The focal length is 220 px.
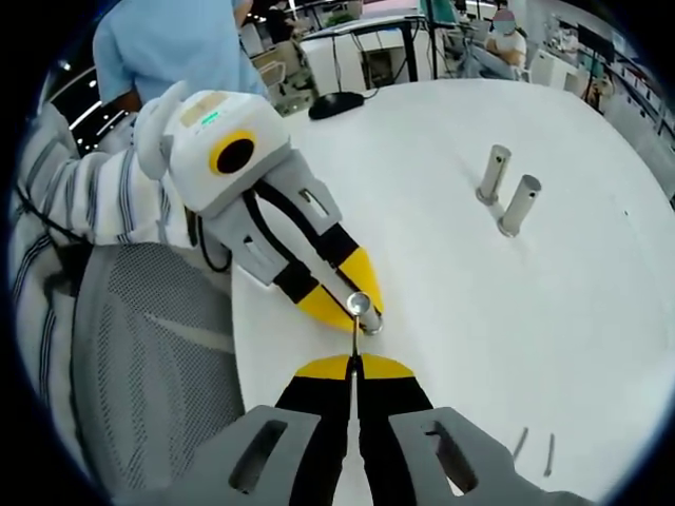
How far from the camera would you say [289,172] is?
5.47 inches

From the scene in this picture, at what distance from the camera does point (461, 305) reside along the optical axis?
160mm

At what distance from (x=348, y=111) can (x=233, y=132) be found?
1.151ft

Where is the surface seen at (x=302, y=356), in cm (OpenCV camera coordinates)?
(-4.0, 8.5, 17.0)

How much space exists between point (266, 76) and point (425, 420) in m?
2.704

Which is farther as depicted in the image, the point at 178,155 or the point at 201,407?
the point at 201,407

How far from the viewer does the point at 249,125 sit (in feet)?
0.273

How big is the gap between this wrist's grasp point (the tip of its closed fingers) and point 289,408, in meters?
0.073

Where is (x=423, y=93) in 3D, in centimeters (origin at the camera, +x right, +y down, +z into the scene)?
(15.1, -33.1, 34.5)

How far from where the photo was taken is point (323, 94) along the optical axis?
153.6 cm

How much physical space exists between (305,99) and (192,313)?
9.387ft

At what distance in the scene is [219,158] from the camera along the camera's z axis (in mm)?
84

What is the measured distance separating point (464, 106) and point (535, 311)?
36.2 cm

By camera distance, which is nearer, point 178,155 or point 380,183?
point 178,155

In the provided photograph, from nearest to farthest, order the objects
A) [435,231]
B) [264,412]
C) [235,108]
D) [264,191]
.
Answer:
[264,412] → [235,108] → [264,191] → [435,231]

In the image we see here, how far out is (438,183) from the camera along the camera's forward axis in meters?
0.223

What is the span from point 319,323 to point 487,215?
7.59 inches

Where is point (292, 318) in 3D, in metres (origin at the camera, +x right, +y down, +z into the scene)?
(-0.051, 0.057, 0.188)

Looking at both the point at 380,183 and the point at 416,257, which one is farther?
the point at 380,183

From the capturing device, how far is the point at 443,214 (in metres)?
0.203

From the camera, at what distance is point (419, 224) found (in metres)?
0.205

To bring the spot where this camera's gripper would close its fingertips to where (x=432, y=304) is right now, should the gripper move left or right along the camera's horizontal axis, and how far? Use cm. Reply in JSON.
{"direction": "right", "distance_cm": 6.3}

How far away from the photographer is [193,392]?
15.4 cm

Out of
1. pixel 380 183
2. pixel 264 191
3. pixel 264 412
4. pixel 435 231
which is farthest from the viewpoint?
pixel 380 183

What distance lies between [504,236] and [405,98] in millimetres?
333

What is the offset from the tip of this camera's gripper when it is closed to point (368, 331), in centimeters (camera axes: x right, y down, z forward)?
(1.1, -0.3, 3.8)

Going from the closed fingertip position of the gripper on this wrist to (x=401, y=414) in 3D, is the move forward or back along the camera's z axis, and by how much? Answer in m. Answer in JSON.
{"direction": "back", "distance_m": 0.072}
